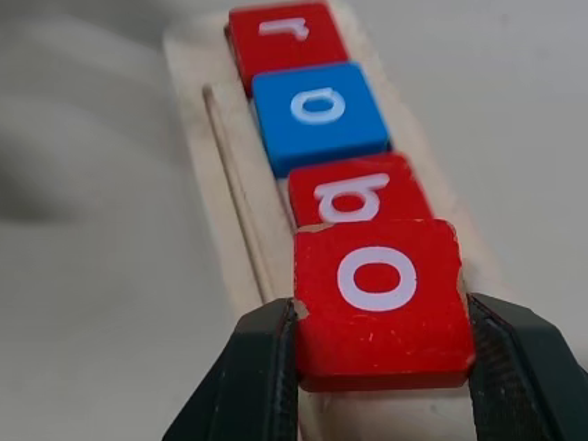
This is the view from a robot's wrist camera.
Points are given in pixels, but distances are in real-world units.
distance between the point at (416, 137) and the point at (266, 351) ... 0.08 metres.
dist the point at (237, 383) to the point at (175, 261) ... 0.07 metres.
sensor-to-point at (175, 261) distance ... 0.13 metres.
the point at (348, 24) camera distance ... 0.16 metres.
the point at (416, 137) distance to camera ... 0.14 metres.
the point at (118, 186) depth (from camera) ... 0.14 metres.
